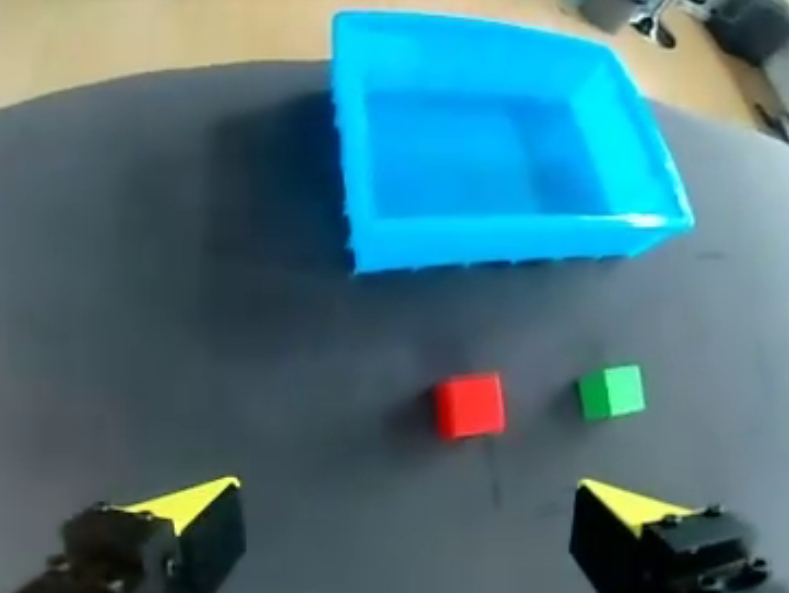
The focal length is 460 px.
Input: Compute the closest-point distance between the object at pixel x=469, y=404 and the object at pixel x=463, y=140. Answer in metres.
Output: 0.066 meters
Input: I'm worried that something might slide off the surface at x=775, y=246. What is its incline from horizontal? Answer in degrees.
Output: 0 degrees
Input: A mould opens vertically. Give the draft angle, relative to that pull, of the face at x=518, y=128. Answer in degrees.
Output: 88 degrees
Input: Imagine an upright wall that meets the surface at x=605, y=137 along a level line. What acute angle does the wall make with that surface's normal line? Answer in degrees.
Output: 85 degrees
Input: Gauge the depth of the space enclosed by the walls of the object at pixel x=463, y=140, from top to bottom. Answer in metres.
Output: 0.069 meters
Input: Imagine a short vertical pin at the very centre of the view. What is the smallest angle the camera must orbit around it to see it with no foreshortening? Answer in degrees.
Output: 68 degrees
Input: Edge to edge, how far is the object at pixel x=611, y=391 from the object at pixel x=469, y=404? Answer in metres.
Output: 0.068 meters
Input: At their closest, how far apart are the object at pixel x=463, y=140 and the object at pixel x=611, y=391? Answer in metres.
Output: 0.073 meters
